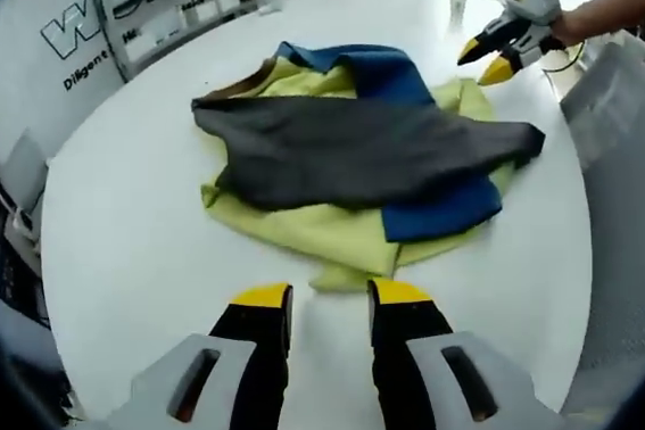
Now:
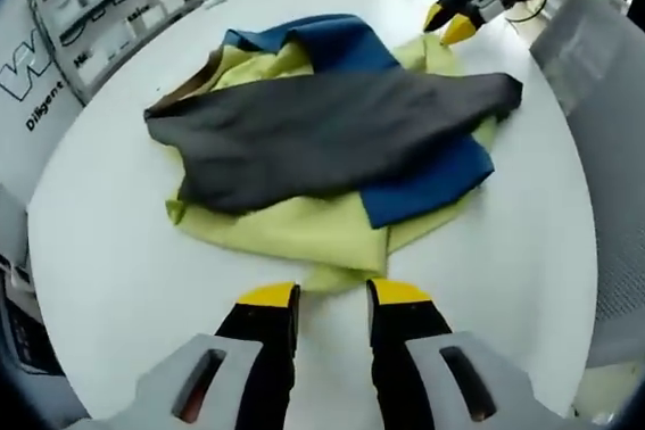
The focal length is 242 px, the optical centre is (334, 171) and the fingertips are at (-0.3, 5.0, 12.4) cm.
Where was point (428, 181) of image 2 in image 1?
[442, 210]
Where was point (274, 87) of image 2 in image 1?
[319, 104]
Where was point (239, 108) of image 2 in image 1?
[284, 117]
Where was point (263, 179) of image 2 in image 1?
[297, 183]
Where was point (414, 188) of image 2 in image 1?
[429, 213]
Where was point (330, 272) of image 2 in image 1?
[339, 272]
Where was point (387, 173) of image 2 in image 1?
[407, 197]
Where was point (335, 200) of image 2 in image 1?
[357, 212]
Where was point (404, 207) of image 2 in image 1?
[418, 228]
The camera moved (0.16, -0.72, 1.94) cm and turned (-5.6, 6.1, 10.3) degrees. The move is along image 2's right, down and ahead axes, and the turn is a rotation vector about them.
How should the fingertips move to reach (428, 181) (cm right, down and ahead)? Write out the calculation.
Match in image 1: (442, 210)
Lens distortion: too large to triangulate
Depth ~ 14.6 cm
Right of the camera ~ 6.0 cm
Down from the camera ~ 0.6 cm
Offset = (right, down, depth) - fingertips = (6.0, 0.6, 14.6) - (-0.3, 5.0, 12.4) = (6.3, -4.4, 2.2) cm
Between the fingers? no
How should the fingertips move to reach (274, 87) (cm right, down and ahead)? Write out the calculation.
Match in image 1: (319, 104)
Lens distortion: small
With the camera's turn undone = (319, 104) rotated by (5.6, -6.1, -10.3) degrees = (277, 83)
Parallax in y = 83 - 87 = -4 px, too small to triangulate
Depth ~ 20.8 cm
Right of the camera ~ -5.4 cm
Down from the camera ~ -7.7 cm
Offset = (right, down, depth) - fingertips = (-5.4, -7.7, 20.8) - (-0.3, 5.0, 12.4) = (-5.1, -12.7, 8.4) cm
Between the fingers? no
